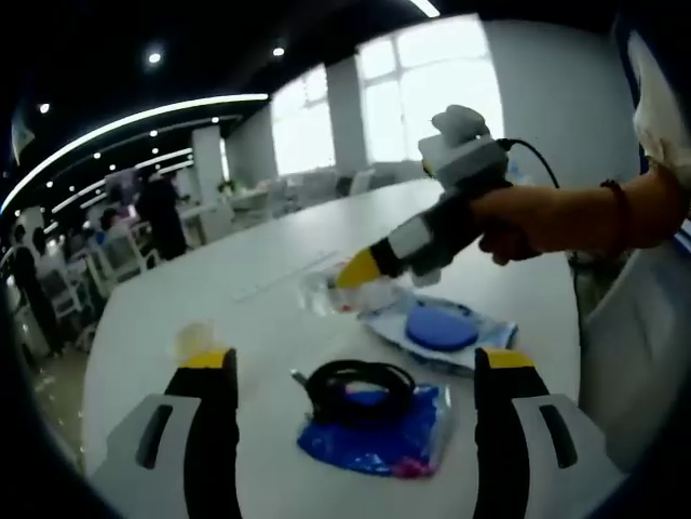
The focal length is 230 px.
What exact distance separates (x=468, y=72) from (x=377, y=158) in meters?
1.615

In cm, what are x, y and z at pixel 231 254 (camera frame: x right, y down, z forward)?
(-41.7, 0.5, 70.0)

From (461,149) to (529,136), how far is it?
2263 mm

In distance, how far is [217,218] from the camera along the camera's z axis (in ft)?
8.597

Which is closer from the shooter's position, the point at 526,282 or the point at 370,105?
the point at 526,282

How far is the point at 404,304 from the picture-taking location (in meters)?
0.349

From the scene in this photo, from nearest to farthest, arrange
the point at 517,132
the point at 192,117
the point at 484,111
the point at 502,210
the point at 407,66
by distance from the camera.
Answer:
the point at 502,210, the point at 517,132, the point at 484,111, the point at 407,66, the point at 192,117

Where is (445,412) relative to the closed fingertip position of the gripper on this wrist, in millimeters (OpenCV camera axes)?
(80, 86, 27)

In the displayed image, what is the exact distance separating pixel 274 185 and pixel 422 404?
2.735 meters

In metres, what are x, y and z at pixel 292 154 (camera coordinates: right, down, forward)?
(-1.166, -1.844, 3.890)

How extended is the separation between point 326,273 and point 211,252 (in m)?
0.728

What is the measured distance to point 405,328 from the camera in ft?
0.990

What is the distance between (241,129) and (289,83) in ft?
7.637

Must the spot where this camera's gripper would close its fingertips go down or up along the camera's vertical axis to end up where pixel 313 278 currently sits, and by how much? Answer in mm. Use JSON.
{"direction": "up", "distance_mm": 22}

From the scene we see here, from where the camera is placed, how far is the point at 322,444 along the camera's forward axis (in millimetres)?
156

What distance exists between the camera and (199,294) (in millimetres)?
461

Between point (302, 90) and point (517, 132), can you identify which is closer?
point (517, 132)

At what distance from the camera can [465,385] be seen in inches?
7.98

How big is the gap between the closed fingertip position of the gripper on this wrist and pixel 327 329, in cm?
22.0

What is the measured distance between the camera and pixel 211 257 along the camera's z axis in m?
0.699

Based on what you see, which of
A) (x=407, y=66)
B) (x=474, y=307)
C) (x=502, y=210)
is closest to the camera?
(x=502, y=210)

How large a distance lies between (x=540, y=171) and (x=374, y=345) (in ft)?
7.453

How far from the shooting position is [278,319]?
1.189 ft

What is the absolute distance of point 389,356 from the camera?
267mm

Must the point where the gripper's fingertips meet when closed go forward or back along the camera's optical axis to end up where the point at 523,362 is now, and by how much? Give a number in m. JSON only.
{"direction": "back", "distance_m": 0.051}

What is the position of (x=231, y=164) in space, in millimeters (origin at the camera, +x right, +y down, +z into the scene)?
(-3641, -2610, 5737)

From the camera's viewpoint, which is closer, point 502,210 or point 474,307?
point 502,210
